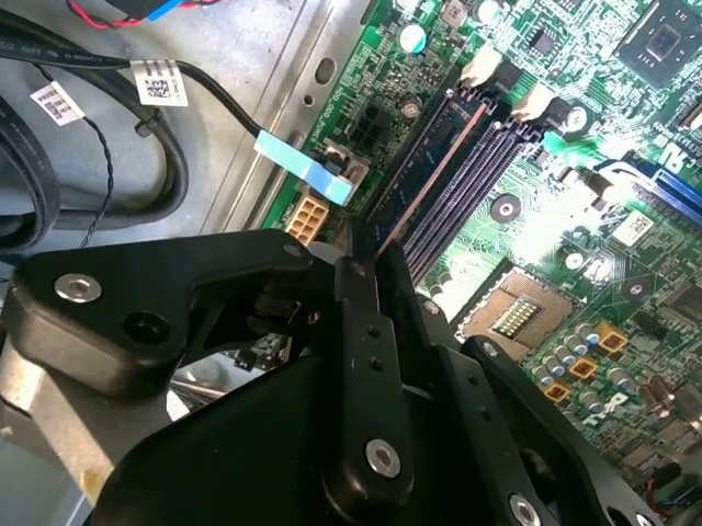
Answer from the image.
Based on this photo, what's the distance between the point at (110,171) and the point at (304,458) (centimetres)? About 12.9 cm
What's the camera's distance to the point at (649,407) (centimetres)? About 21.2 cm
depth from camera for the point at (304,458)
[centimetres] About 6.6 cm
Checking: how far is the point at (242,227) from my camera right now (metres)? About 0.182 m
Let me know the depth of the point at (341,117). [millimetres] About 151 mm
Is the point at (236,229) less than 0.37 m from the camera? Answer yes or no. Yes
